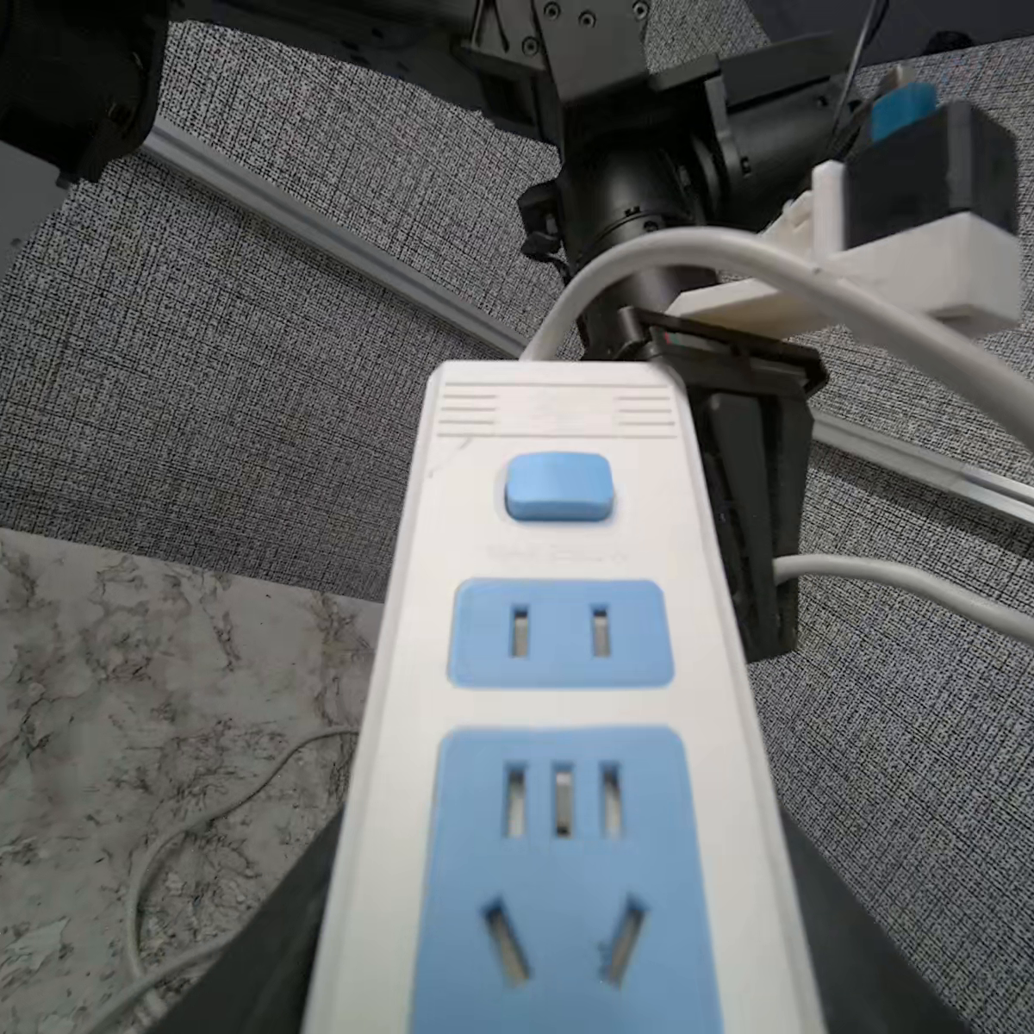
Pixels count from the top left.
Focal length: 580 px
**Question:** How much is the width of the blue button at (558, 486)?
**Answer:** 0.5 in

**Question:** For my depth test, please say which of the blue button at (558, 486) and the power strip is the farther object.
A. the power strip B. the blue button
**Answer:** B. the blue button

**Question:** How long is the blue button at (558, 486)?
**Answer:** 0.8 in

